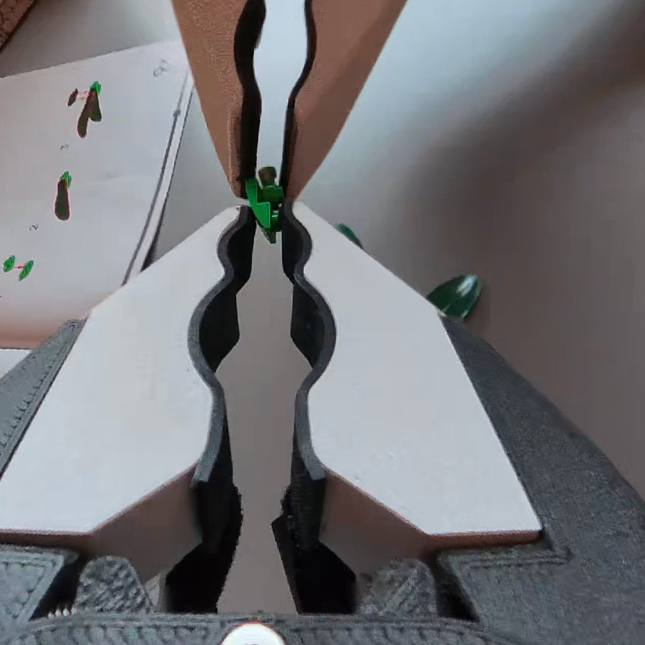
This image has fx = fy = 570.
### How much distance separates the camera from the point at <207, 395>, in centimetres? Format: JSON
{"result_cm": 8.2}

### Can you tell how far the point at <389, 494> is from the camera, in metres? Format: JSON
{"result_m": 0.072}

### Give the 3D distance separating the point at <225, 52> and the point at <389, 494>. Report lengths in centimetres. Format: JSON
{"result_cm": 11.1}

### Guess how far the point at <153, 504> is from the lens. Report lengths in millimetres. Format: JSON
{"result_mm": 69}

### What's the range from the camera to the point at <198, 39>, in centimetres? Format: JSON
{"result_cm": 13.5}

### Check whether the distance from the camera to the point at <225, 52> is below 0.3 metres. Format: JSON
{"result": true}

